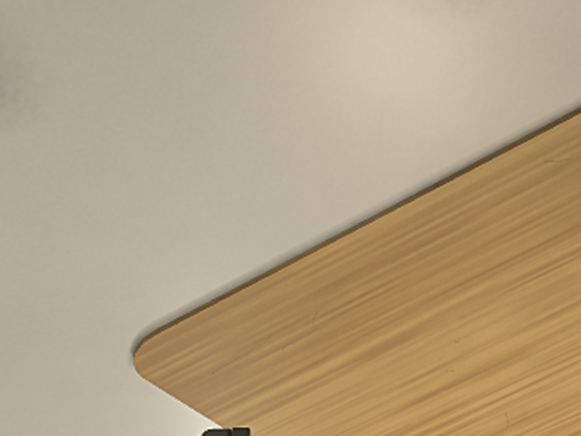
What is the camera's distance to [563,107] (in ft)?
0.41

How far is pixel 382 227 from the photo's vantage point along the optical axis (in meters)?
0.14

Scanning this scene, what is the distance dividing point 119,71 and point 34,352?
0.08m

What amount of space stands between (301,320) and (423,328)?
0.04 metres

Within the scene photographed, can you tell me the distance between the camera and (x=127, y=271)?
0.429ft

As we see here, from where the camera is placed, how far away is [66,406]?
15.9cm

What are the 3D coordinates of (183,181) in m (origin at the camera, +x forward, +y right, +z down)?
(0.117, -0.021, -0.007)

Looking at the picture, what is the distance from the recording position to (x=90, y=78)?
3.90 inches

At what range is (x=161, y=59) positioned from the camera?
99 mm

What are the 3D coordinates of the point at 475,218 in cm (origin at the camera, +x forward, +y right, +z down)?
(14.3, 4.6, 0.0)

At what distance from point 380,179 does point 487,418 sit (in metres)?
0.14

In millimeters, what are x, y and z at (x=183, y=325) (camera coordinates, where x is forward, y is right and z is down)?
(145, -26, 26)

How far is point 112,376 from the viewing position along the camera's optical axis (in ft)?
0.51

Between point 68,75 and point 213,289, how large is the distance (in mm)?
62

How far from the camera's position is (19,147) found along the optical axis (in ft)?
0.34

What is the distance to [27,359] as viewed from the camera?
14.3 centimetres
